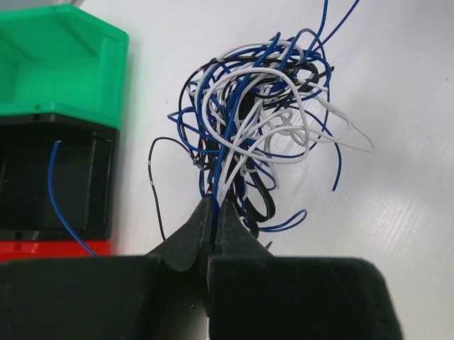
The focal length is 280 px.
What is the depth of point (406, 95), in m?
0.296
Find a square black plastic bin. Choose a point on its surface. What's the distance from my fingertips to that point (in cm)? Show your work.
Where the fingertips would meet: at (218, 204), depth ≈ 14.9 cm
Square black plastic bin: at (90, 196), depth ≈ 27.9 cm
Ahead = object depth - fingertip depth = 27.9 - 14.9 = 13.0 cm
Right of the fingertips ≈ -13.4 cm
Down from the fingertips ≈ 0.7 cm
Straight-line distance = √(ahead² + right² + down²) = √(13.0² + (-13.4)² + 0.7²) = 18.7 cm
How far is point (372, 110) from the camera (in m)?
0.298
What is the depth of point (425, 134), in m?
0.285
